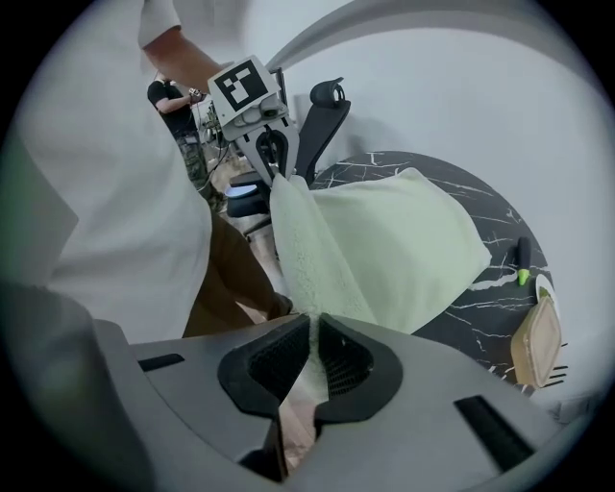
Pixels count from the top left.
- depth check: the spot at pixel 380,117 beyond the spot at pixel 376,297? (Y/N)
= Y.
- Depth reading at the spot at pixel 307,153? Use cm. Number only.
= 77.8
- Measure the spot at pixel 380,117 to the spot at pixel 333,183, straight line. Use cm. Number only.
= 77.8
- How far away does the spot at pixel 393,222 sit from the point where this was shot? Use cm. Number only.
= 24.9
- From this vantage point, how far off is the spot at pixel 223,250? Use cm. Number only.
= 29.0
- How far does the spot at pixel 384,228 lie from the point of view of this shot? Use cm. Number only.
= 24.2
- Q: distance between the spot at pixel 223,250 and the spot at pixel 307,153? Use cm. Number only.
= 76.0
